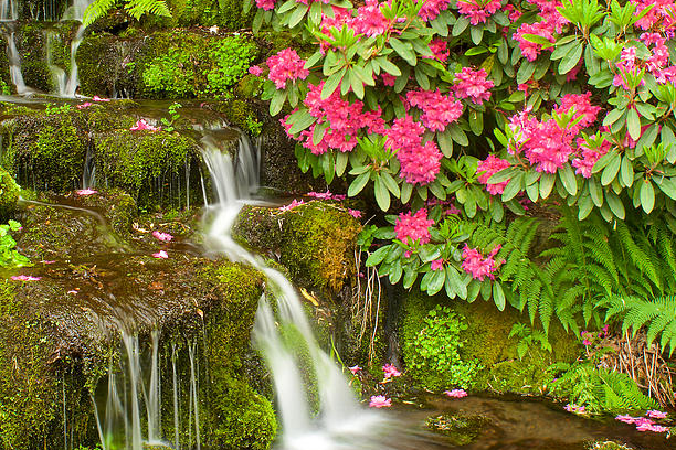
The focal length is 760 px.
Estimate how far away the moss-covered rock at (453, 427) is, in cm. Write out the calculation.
Edges: (425, 423), (488, 423)
True size ~ 35.8 cm
Apparent size = 488 - 425 = 63 px
Distance = focal length * true size / apparent size = 760 * 35.8 / 63 = 431.9 cm
